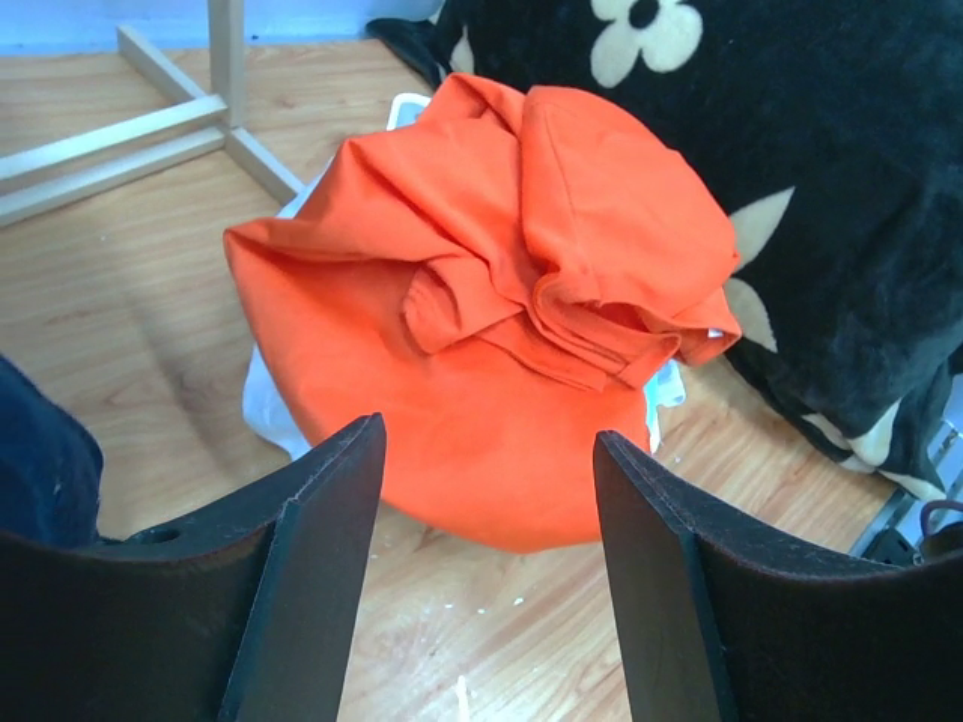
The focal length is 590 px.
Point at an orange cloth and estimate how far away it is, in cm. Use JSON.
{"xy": [497, 263], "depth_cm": 32.1}
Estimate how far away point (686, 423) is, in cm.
51.0
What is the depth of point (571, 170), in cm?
32.6
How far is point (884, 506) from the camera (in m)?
0.54
